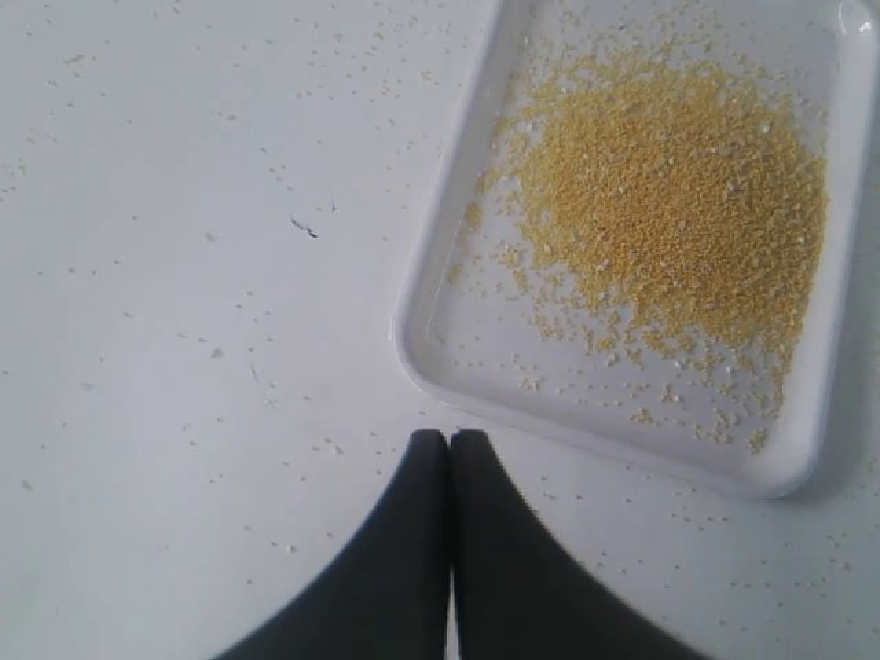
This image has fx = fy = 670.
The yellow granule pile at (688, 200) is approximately 152 mm in width.
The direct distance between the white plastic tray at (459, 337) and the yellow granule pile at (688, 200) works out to 124 mm.
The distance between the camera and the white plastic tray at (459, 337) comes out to 302 mm.
